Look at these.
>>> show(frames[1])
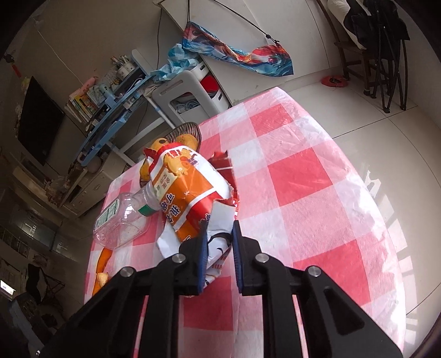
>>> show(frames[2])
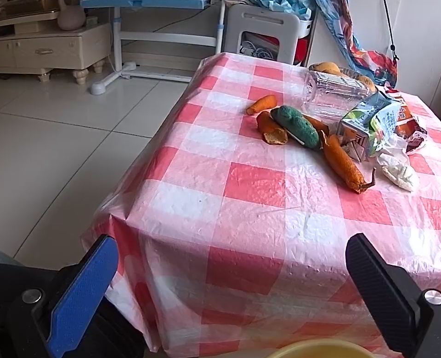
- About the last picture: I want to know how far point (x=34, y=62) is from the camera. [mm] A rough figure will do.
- 1288 mm
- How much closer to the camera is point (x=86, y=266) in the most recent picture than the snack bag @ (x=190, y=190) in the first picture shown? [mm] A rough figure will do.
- 61 mm
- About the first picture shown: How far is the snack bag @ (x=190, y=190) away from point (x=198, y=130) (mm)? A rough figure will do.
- 164 mm
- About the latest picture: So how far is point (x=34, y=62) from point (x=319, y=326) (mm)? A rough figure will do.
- 1773 mm
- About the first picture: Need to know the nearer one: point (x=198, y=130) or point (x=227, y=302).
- point (x=227, y=302)
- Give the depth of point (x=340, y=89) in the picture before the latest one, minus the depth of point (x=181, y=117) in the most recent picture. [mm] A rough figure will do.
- 430 mm
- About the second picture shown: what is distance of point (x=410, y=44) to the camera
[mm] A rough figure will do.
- 1049 mm
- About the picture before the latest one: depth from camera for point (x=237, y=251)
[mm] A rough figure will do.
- 87 mm
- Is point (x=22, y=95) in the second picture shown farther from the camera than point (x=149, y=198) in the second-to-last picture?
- yes
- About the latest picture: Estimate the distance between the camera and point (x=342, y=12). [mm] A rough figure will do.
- 1012 mm
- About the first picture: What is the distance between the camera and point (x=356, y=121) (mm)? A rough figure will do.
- 607 mm
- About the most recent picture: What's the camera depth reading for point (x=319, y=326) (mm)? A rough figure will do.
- 268 mm
